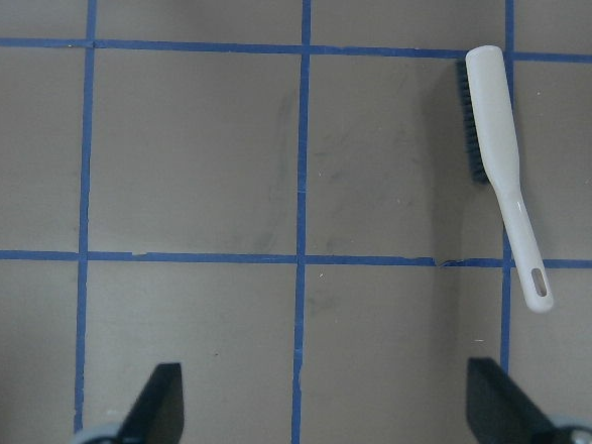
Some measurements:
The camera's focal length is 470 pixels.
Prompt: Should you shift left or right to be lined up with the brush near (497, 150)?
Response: right

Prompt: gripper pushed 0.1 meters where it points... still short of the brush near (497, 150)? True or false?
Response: true

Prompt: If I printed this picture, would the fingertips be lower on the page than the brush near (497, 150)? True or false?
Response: true

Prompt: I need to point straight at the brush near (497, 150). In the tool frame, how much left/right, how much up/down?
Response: right: 0.207 meters, then up: 0.081 meters

